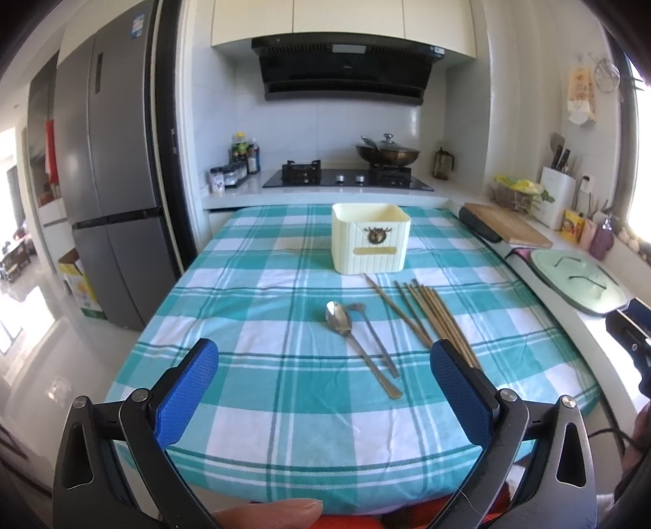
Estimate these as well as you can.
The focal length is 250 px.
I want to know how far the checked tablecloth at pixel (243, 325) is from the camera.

About 413 millimetres.

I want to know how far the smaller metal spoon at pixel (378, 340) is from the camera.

About 385 millimetres.

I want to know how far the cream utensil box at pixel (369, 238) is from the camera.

About 502 millimetres.

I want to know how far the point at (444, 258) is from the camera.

About 611 millimetres.

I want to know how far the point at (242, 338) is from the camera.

About 388 millimetres.

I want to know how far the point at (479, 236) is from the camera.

About 700 millimetres.

